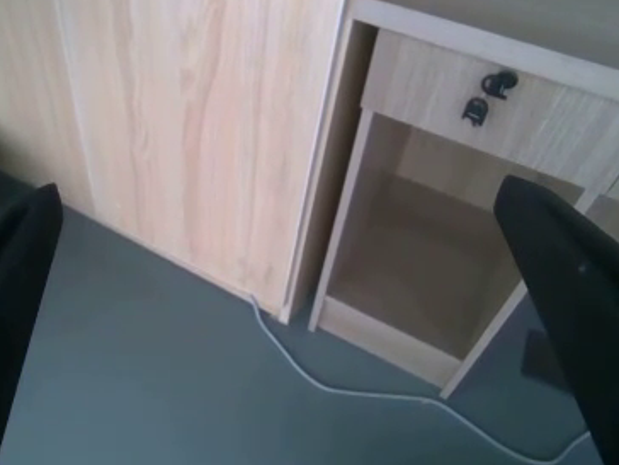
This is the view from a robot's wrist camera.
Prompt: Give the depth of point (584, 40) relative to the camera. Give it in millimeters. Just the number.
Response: 611

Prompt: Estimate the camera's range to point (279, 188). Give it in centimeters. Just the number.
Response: 84.6

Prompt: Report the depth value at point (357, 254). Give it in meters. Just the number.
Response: 1.098

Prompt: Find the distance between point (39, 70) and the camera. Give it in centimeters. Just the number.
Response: 88.4

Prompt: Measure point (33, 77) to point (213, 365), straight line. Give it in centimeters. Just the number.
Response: 60.4

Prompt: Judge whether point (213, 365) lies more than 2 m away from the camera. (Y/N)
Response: N.

